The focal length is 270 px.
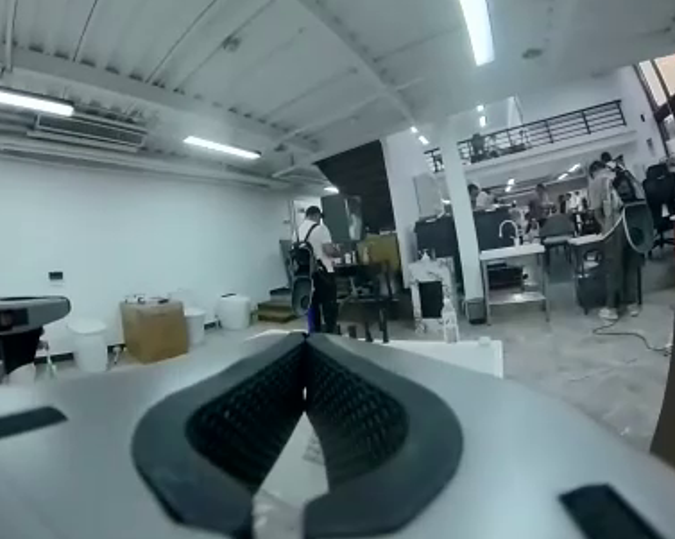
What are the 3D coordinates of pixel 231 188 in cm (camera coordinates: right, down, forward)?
(-184.9, -136.6, 434.7)

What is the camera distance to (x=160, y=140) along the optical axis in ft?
9.285

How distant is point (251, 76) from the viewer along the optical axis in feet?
6.682

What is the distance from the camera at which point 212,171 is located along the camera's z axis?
145.08 inches

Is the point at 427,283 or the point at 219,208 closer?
the point at 427,283

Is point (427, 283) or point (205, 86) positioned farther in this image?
point (427, 283)

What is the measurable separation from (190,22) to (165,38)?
274 millimetres

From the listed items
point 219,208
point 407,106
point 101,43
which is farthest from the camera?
point 219,208

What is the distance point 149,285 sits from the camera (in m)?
3.209

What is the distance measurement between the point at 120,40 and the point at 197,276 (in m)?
3.253

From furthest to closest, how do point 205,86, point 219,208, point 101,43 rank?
point 219,208, point 205,86, point 101,43

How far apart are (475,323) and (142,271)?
4.193 m

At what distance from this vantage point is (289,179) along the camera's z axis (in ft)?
16.677

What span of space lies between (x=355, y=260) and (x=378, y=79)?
7.723 feet

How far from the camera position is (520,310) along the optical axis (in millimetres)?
3102

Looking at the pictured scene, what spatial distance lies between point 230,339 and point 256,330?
1.548 feet

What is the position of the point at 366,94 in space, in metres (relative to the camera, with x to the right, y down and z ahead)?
(0.370, -1.960, 2.651)

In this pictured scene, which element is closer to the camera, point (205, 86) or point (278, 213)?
point (205, 86)

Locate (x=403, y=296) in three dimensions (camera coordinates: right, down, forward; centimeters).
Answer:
(86.1, 36.2, 358.4)

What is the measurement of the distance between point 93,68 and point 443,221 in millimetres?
4171

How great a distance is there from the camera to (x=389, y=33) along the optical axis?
67.38 inches

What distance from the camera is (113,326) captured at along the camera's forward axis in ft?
9.166

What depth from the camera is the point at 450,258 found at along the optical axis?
10.139 ft
